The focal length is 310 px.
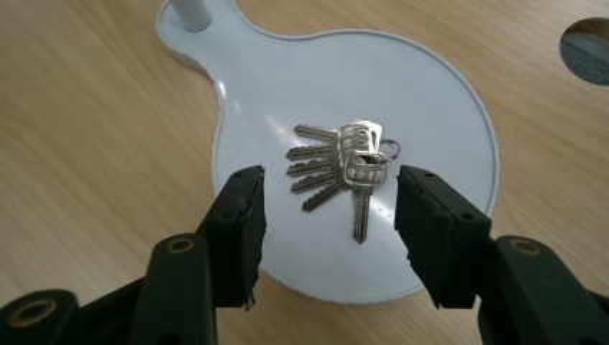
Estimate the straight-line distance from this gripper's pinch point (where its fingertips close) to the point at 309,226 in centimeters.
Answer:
7.2

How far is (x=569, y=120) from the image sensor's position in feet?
0.63

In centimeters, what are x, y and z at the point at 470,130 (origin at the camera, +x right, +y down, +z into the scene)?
(10.0, -2.5, 18.7)

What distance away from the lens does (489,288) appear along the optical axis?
0.07 metres

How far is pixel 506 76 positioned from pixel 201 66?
0.662 ft

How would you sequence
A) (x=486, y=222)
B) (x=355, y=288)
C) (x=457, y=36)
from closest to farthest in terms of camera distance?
(x=486, y=222) → (x=355, y=288) → (x=457, y=36)

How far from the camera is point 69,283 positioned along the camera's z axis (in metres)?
0.20

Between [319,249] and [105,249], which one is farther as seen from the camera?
[105,249]

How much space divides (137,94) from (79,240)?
0.11 meters

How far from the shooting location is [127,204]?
0.675ft

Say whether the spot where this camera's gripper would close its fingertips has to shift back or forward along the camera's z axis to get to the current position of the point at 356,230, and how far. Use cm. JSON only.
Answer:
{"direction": "forward", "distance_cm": 6.5}

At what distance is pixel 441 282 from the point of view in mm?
73

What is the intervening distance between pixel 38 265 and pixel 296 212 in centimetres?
17.4

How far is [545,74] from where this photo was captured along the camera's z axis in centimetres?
20.1

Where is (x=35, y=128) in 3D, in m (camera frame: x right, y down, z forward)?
(-0.195, -0.032, 0.225)

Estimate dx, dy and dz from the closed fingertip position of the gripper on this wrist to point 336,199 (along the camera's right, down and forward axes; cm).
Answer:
(1.0, 0.9, 7.1)

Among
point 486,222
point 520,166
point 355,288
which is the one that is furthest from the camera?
point 520,166

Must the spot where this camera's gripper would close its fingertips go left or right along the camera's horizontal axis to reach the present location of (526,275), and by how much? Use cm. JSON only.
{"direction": "right", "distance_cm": 3.3}

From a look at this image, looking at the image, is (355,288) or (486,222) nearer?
(486,222)

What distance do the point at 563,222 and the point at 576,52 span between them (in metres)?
0.12

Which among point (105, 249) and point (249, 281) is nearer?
point (249, 281)

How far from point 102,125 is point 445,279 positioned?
23.7cm

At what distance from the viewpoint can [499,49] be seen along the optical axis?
8.16 inches

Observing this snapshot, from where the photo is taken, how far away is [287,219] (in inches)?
7.15

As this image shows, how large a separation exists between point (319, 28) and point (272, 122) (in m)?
0.08

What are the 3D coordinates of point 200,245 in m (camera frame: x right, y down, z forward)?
(-0.023, 0.016, 0.068)

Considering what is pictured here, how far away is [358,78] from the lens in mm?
201
